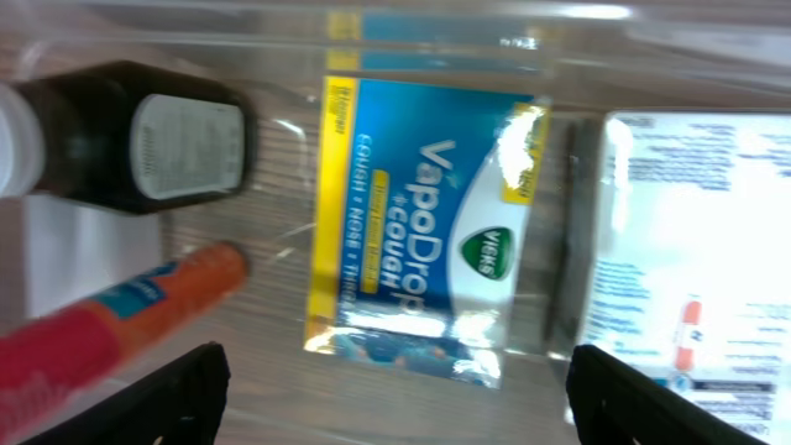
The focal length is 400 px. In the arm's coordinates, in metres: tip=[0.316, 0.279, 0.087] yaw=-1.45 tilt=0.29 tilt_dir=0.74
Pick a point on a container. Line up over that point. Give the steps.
Container: at (130, 134)
Spot straight below the gripper: (419, 280)
Offset right in the image ≈ -0.096 m
Offset up in the image ≈ 0.055 m
Image right, in the arm's axes = (cos(yaw), sin(yaw)) = (cos(-1.45), sin(-1.45)) = (0.121, -0.993)
Image up, in the arm's axes = (-sin(yaw), cos(yaw)) = (0.993, 0.121)
Move = offset right × image right + offset up × image up = -0.096 × (0.121, -0.993) + 0.055 × (0.993, 0.121) = (0.043, 0.102) m
Goal = tip + move = (0.316, 0.279) + (0.043, 0.102) = (0.359, 0.381) m
Length of the move = √(0.043² + 0.102²) = 0.111 m
Lined up before the move (within 0.02 m)? 0.111 ≥ 0.02, so no
